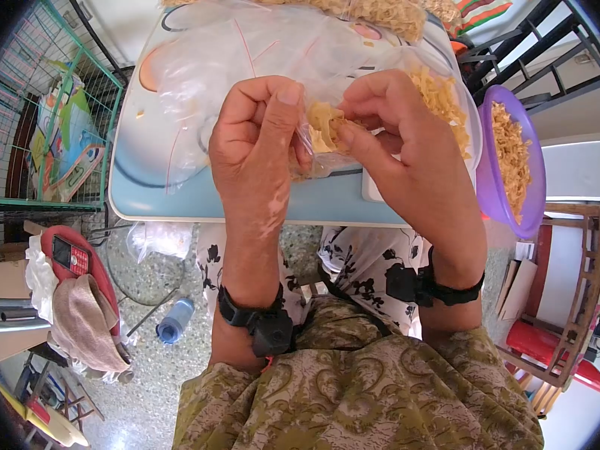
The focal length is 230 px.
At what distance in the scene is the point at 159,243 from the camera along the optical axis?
0.56 meters

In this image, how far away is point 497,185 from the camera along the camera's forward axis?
0.991 feet

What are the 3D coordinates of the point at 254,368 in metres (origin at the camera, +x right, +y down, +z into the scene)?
(-0.054, 0.166, 0.228)

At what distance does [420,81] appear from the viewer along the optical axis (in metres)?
0.21

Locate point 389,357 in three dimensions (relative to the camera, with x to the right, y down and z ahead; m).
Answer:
(0.100, 0.150, 0.215)

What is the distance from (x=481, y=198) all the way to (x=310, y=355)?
1.495 feet

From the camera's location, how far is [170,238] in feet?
1.94

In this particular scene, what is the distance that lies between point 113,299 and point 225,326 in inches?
10.75

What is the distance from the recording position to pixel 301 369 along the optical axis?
0.689ft

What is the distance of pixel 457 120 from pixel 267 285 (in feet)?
0.99

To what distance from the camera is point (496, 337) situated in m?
1.12

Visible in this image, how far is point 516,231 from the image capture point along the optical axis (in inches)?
12.29

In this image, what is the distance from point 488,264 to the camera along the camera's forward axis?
0.98m

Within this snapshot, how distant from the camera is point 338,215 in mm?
308

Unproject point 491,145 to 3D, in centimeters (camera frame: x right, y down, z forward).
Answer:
(34.3, -14.5, 29.2)

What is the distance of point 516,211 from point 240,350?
2.204 feet
